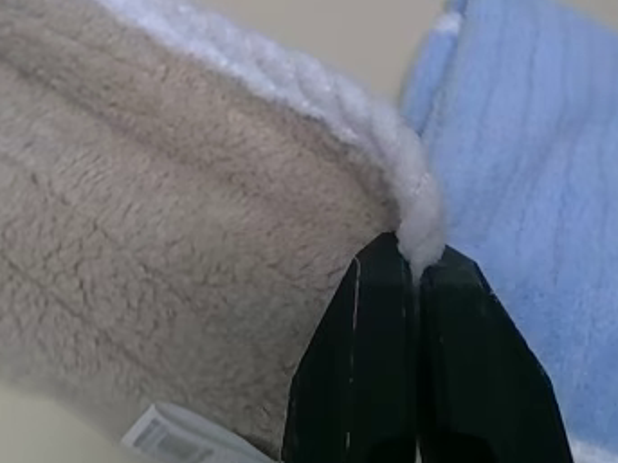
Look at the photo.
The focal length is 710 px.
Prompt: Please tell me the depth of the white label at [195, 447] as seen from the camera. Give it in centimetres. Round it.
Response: 16

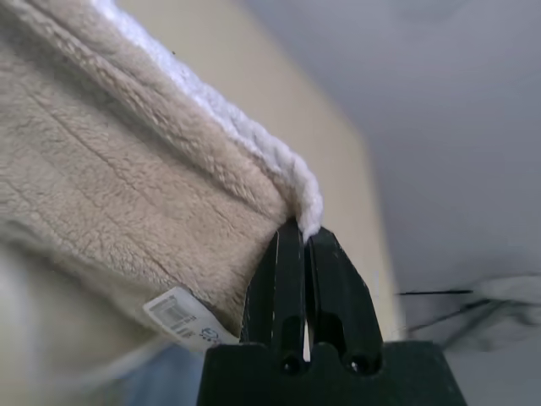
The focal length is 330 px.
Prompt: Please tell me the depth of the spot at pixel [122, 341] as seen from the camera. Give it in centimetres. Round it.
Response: 20

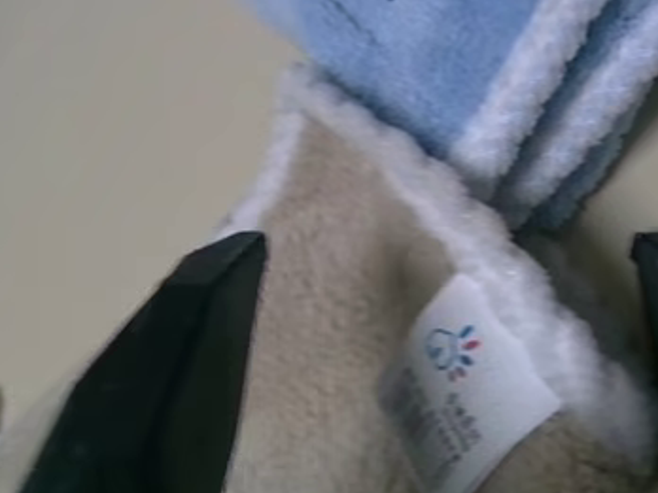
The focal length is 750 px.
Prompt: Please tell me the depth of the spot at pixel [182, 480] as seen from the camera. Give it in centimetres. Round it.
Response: 9

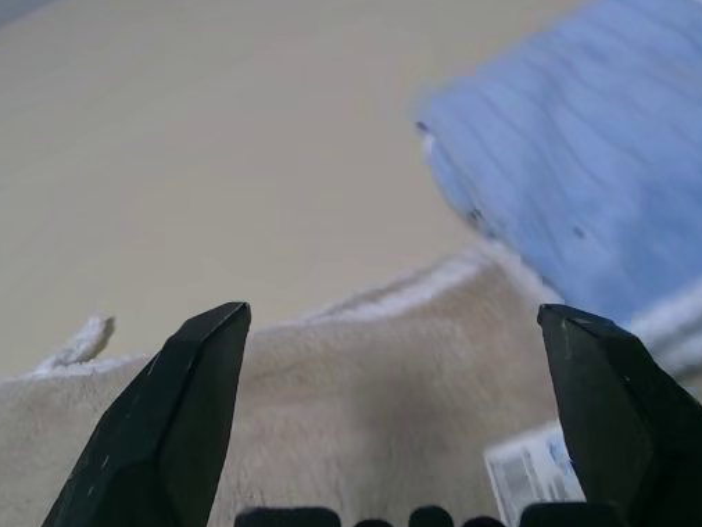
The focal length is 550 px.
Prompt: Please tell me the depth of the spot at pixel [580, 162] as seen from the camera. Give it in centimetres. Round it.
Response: 19

